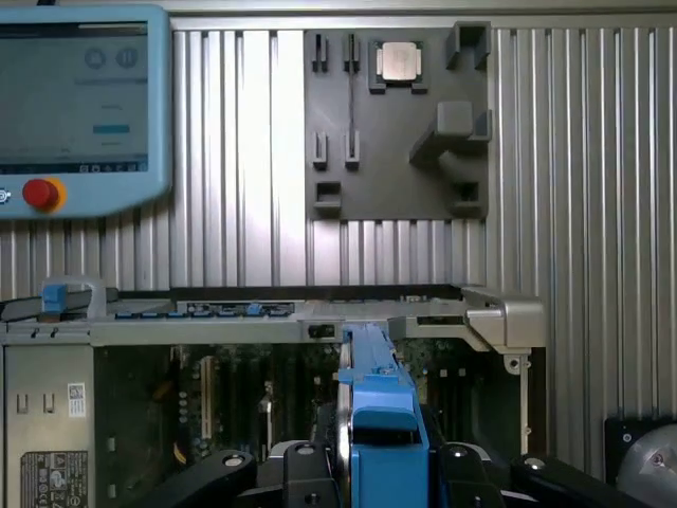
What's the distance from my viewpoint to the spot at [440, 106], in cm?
~33.4 centimeters.
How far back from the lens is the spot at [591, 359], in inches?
~18.9 inches.
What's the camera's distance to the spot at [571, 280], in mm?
~480 millimeters.
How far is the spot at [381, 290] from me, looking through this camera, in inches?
~18.1 inches.
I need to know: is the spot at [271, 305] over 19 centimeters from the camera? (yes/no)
Yes.
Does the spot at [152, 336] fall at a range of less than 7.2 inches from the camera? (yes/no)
No.
